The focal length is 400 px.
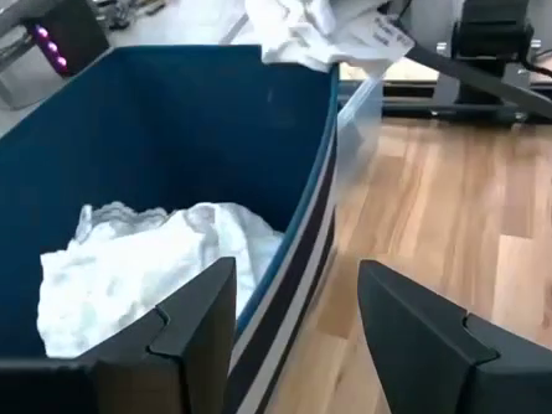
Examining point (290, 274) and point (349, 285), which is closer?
point (290, 274)

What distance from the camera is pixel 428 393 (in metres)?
0.070

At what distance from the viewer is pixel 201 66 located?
398mm

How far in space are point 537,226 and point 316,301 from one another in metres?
0.293

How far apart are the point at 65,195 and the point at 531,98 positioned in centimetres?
62.4

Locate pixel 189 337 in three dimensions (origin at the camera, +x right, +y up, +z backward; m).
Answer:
(-0.014, -0.021, -0.064)

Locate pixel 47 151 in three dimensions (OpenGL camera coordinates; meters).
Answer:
(-0.228, 0.055, -0.391)

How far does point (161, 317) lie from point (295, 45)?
303 mm

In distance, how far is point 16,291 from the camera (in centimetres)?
37.6

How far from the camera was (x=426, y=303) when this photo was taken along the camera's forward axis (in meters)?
0.078

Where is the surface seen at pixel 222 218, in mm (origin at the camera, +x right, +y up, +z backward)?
(-55, -12, -410)

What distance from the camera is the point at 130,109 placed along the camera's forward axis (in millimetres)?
458

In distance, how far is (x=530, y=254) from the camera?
485mm

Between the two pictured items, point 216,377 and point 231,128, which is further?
point 231,128

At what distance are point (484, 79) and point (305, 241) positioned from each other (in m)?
0.433

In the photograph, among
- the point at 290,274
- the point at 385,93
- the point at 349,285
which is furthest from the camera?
the point at 385,93

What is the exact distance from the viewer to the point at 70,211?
42.1 cm

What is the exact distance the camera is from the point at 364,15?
33.7 cm

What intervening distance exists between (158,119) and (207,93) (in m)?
0.082

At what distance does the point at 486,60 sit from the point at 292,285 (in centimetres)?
47.2

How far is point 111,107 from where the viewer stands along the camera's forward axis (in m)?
0.440

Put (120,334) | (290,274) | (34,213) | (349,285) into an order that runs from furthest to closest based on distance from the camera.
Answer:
1. (349,285)
2. (34,213)
3. (290,274)
4. (120,334)
